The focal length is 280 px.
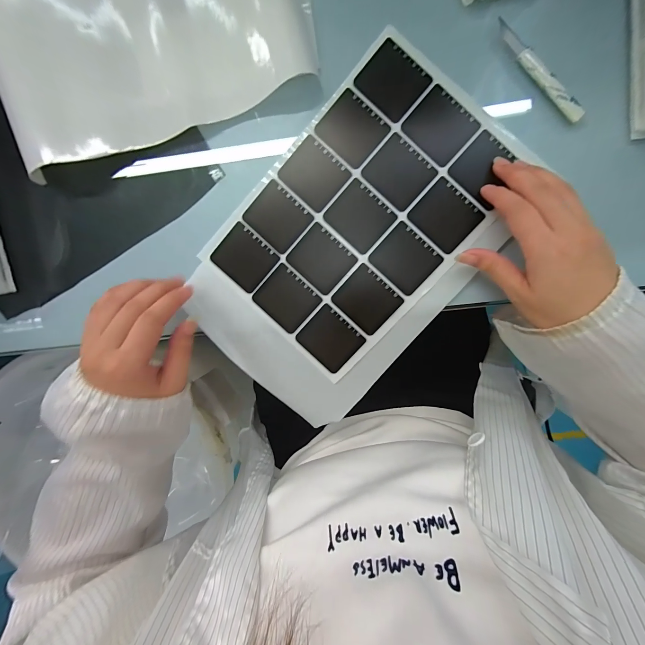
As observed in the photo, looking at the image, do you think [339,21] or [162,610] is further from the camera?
[339,21]

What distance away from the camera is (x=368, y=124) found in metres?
0.26

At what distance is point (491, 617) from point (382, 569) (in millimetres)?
64

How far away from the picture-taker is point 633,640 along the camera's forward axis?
5.43 inches

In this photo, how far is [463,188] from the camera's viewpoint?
10.20 inches

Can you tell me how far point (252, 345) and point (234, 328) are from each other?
0.03m

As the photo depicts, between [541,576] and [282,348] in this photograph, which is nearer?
[541,576]

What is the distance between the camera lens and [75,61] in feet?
0.75

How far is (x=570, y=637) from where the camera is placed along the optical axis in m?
0.13

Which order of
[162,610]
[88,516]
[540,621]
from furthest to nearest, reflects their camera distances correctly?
1. [88,516]
2. [162,610]
3. [540,621]

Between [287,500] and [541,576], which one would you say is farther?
[287,500]

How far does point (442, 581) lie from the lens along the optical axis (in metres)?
0.18

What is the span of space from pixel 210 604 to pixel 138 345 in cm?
19.0

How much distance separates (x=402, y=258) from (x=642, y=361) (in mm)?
187

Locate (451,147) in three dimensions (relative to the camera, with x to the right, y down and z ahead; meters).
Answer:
(0.118, -0.159, 0.256)

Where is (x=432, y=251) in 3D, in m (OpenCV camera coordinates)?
(0.104, -0.068, 0.267)

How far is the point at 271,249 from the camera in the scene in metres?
0.28

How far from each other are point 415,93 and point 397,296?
182 mm

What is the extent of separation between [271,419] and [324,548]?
0.26 m

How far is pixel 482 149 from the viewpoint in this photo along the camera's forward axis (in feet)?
0.83

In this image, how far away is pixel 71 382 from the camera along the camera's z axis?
22.2 centimetres

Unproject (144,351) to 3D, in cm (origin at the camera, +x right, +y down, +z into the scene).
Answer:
(-13.9, 2.3, 21.9)

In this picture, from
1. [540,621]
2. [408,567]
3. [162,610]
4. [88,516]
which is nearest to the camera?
[540,621]
